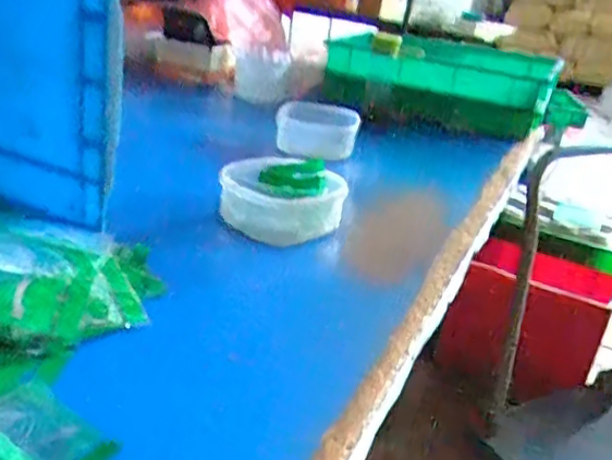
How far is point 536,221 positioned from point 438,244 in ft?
3.619

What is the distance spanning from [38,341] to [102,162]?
27.8 cm

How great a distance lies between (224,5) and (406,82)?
638 mm

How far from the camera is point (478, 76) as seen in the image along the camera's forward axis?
5.191 ft

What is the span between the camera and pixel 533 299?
65.40 inches

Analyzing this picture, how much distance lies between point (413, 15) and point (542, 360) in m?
1.375

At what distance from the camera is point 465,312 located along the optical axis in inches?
62.45

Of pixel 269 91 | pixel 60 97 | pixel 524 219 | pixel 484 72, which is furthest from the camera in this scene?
pixel 524 219

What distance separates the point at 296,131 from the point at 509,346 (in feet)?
2.593

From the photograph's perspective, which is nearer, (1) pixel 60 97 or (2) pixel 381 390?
(2) pixel 381 390

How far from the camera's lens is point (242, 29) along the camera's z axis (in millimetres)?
1959

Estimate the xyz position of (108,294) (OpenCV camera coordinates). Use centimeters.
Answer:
(-20.9, 6.9, 69.1)

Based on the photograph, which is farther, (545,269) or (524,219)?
(524,219)

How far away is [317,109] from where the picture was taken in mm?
1349

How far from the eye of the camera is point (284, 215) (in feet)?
3.117

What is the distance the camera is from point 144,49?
1.934 m

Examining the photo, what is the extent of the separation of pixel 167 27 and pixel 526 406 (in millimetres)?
1400

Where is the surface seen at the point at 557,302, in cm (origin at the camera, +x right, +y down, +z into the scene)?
(63.7, 18.4, 165.9)

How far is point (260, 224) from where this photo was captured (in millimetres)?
966

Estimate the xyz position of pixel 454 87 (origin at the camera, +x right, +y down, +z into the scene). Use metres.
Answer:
(0.382, -0.365, 1.680)

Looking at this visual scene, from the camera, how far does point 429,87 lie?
1748mm

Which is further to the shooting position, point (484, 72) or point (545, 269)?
point (545, 269)

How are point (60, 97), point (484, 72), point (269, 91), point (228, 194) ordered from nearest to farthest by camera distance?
point (60, 97) < point (228, 194) < point (484, 72) < point (269, 91)
